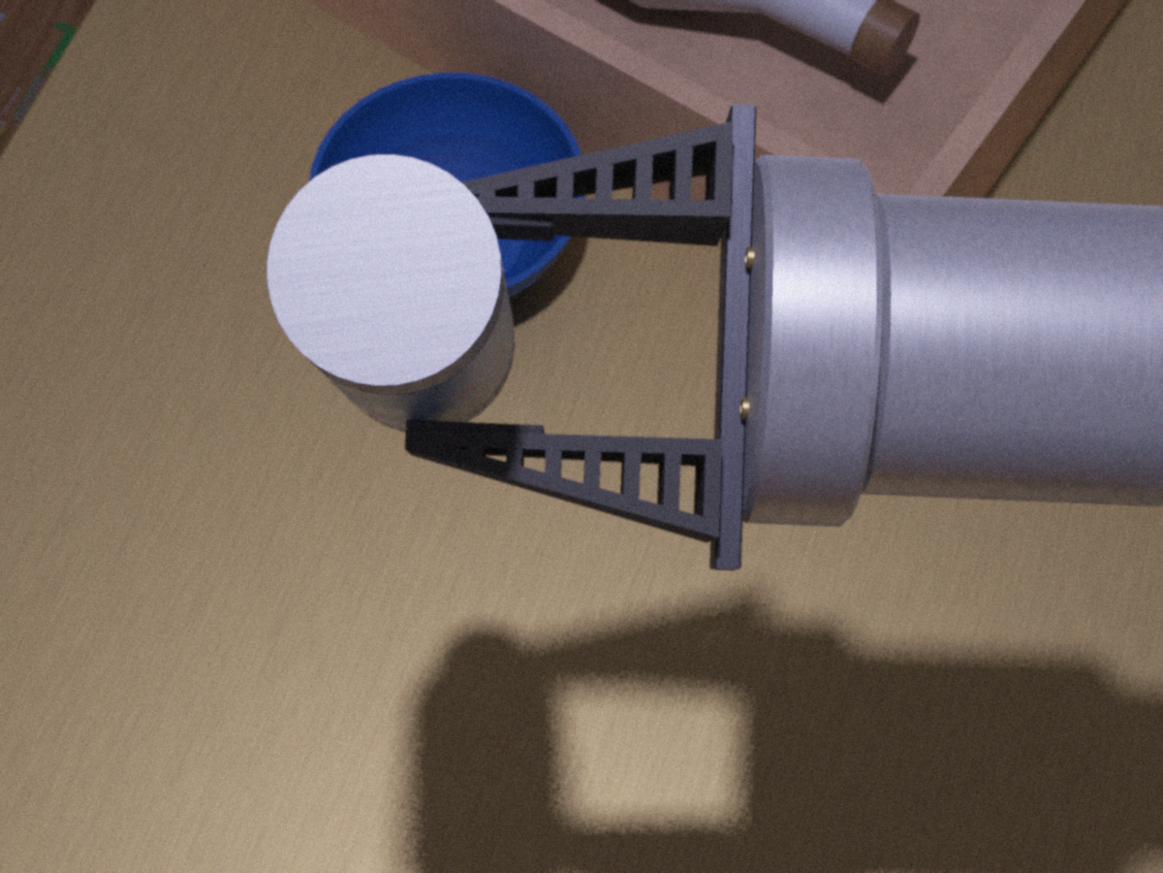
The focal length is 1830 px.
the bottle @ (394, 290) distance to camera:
35 centimeters.
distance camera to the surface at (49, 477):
74 centimeters.
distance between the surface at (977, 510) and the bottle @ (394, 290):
44 centimeters.
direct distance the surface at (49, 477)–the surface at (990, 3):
48 centimeters.
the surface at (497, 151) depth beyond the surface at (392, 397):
43 centimeters.
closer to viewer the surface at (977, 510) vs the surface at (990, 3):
The surface at (977, 510).
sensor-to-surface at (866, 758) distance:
69 centimeters.
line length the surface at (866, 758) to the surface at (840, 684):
3 centimeters.
